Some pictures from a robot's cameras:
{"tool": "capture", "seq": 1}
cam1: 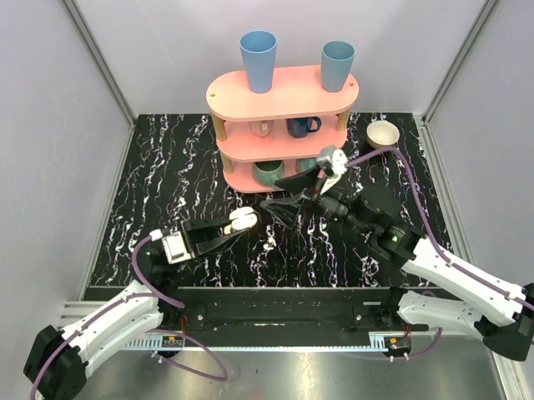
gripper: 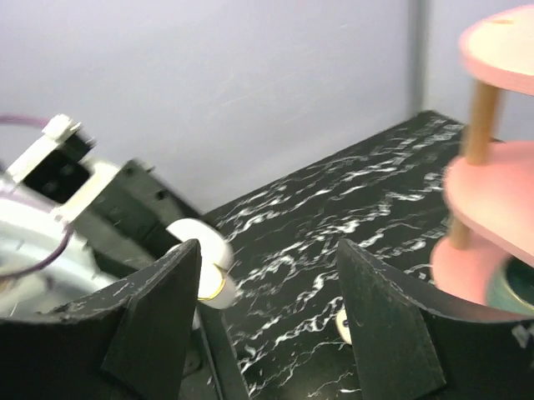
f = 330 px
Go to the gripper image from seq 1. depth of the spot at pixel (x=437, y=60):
785 mm
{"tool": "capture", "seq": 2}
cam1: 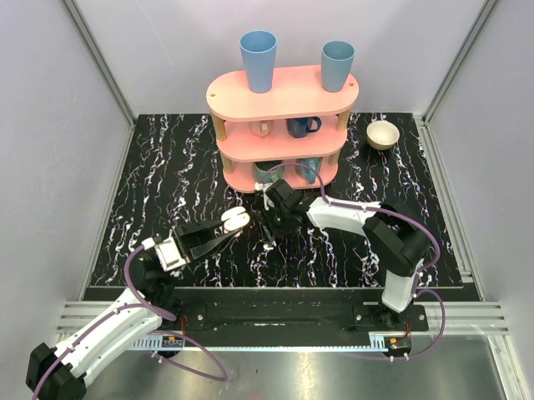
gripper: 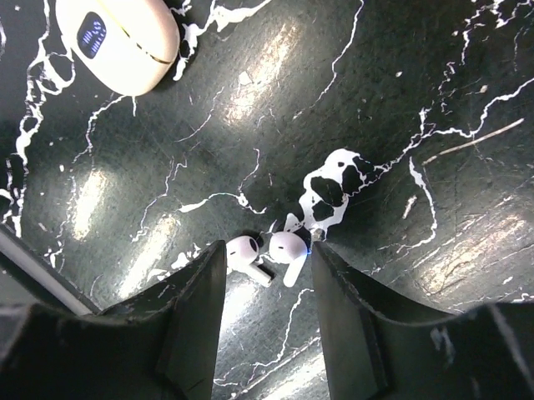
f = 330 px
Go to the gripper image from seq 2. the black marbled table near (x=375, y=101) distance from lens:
130 mm
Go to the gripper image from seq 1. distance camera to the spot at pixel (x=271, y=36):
669 mm
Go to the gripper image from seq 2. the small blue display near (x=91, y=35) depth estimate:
134 mm
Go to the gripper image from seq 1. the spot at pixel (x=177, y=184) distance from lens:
778 mm
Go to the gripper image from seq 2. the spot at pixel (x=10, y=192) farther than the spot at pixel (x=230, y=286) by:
34 mm
